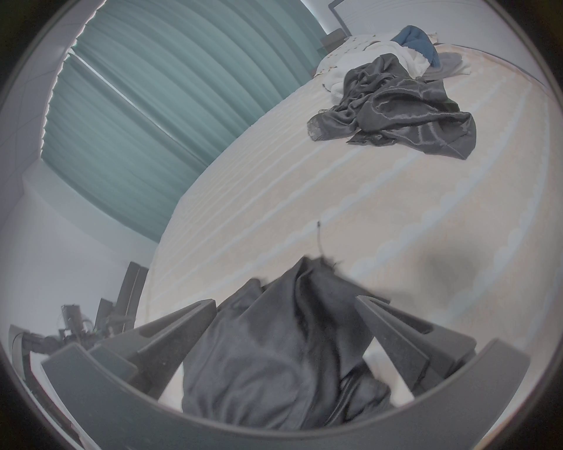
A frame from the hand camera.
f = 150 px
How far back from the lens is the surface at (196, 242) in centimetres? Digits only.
43.9
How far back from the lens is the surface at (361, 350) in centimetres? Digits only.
9.3
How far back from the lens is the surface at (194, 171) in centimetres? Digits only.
148.7
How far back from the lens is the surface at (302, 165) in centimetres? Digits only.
29.1
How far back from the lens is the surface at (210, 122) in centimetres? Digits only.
117.6
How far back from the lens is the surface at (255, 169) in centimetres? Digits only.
43.1
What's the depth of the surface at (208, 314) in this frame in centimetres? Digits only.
8.0
